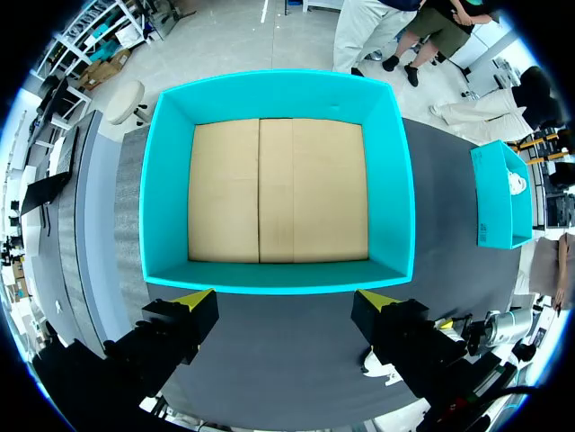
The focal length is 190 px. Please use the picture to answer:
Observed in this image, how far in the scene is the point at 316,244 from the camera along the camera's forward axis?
0.343 meters

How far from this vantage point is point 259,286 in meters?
0.212

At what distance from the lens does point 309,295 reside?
0.348m

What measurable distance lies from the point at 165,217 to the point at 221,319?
0.237 meters

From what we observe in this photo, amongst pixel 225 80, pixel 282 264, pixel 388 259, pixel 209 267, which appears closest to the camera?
pixel 225 80

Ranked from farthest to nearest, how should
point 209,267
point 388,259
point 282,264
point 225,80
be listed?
point 282,264 > point 209,267 > point 388,259 > point 225,80

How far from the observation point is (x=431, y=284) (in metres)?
0.350

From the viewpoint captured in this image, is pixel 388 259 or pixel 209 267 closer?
pixel 388 259

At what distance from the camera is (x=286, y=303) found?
1.139 feet

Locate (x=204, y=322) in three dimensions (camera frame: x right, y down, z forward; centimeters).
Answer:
(-4.3, 5.3, 8.3)

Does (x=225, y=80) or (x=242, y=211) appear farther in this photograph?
(x=242, y=211)

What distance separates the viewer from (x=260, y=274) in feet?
0.865

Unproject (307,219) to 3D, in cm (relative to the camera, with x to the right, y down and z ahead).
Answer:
(3.9, -0.3, 34.3)

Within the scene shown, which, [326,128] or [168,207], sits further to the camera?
[326,128]

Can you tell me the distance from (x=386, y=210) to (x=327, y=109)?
0.210 metres

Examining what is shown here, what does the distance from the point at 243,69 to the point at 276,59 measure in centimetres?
22.8

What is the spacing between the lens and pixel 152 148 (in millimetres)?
215

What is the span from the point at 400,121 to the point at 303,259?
283 mm

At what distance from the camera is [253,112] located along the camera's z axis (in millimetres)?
315

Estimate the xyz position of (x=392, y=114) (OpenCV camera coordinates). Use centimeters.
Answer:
(15.8, -15.8, 21.9)

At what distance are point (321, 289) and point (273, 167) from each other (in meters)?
0.232

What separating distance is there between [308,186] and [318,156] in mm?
64

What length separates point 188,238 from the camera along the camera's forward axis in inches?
13.37
